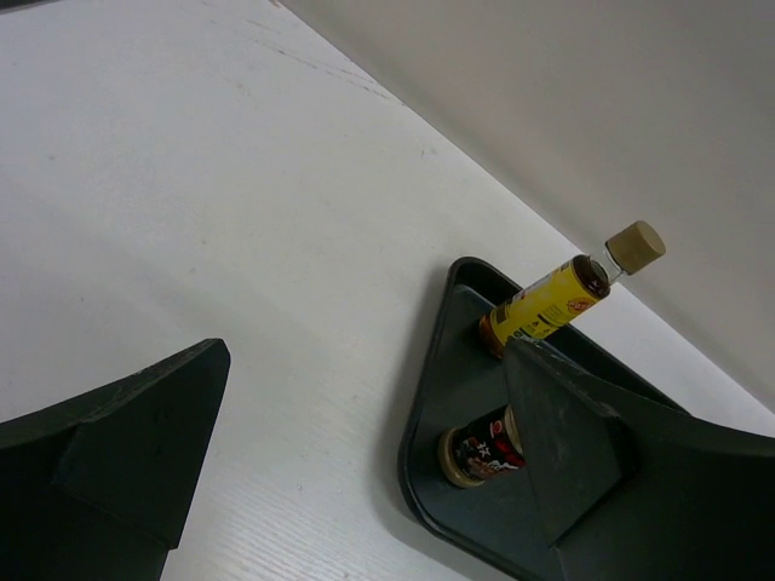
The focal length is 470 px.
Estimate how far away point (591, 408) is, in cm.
8.8
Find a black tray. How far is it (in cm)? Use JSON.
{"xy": [491, 521], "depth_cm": 31.4}
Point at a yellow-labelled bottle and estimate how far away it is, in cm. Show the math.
Position in the image: (552, 301)
Edge pixels: (485, 344), (657, 235)
Size in the image = √((657 − 485)² + (344 − 235)²) = 204 px
True size ≈ 15.1 cm
Distance from the camera = focal length × true size / size in the image = 470 × 15.1 / 204 = 34.8 cm
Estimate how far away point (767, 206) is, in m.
0.515
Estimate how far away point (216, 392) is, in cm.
14.2
